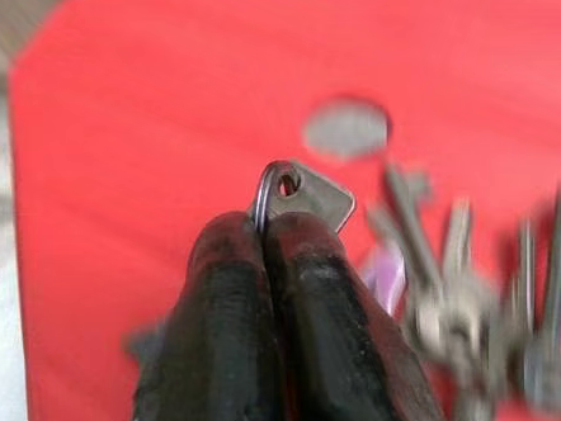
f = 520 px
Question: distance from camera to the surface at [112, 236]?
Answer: Maybe 177 mm.

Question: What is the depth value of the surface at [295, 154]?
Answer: Maybe 180 mm.

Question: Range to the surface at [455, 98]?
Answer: Maybe 180 mm.

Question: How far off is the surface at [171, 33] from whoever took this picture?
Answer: Estimated at 217 mm.

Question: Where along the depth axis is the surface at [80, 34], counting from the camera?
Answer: Estimated at 227 mm.

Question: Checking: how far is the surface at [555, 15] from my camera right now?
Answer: Estimated at 189 mm.

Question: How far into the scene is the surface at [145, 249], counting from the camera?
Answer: Its depth is about 172 mm.

